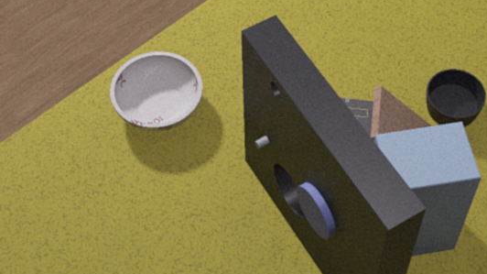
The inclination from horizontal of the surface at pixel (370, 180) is 0°.
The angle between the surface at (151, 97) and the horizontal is 0°.
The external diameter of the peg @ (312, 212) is 46 millimeters.
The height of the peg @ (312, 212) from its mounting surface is 6 millimeters.
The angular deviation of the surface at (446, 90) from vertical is 89°.
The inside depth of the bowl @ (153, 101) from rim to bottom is 24 millimeters.
